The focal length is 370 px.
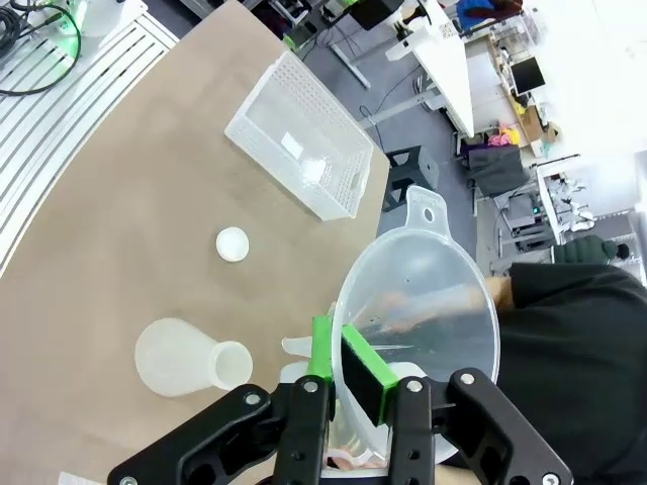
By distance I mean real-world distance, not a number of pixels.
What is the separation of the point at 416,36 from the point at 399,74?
202.9cm

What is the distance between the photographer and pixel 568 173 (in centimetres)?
472.3

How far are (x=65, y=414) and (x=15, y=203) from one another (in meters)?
0.332

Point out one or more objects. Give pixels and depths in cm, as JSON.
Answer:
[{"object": "funnel", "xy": [425, 293], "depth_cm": 17.3}, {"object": "flask", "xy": [187, 357], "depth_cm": 35.0}]

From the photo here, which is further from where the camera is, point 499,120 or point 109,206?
point 499,120

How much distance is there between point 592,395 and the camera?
0.452m

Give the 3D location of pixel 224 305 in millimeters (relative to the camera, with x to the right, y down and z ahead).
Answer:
(-151, 88, 529)

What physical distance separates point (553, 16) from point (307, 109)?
3.831m

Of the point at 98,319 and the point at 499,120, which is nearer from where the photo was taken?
the point at 98,319

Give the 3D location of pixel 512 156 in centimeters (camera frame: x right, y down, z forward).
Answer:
(201.3, -98.1, 355.0)

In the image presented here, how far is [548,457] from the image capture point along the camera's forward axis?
68 millimetres

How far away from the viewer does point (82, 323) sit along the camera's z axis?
14.55 inches

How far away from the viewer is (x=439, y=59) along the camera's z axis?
1652 millimetres

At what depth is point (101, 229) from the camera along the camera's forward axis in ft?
1.350

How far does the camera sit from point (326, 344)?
0.127 meters

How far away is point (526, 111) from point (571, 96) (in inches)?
25.50

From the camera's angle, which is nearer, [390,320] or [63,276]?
[390,320]

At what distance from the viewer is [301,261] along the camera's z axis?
26.16 inches
